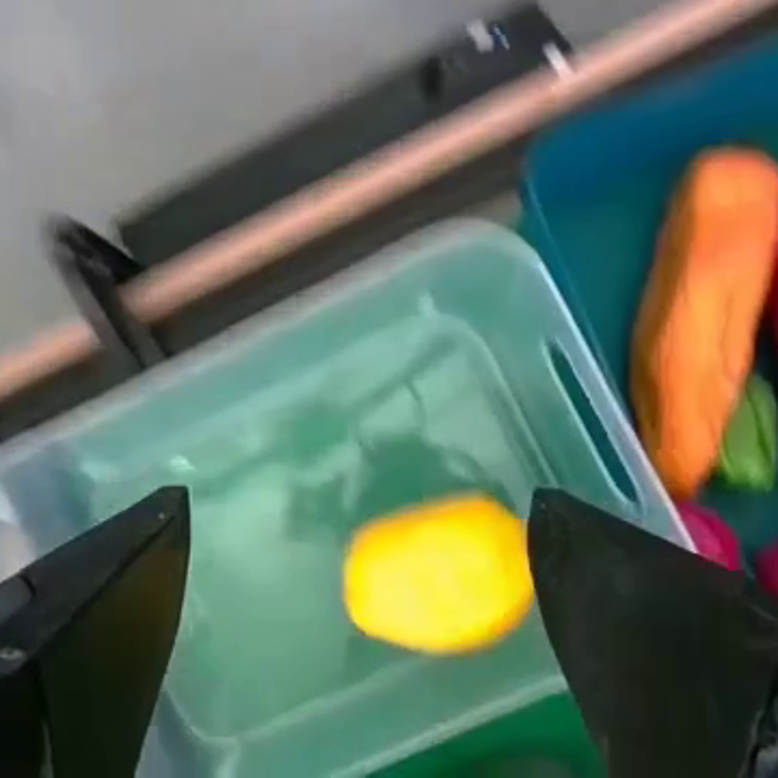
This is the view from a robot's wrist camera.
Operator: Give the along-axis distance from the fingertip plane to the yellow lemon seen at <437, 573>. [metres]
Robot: 0.112 m
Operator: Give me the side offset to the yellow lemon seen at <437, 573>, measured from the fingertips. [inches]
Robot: Right: 1.4 in
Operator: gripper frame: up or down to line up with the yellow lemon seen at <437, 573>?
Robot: Down
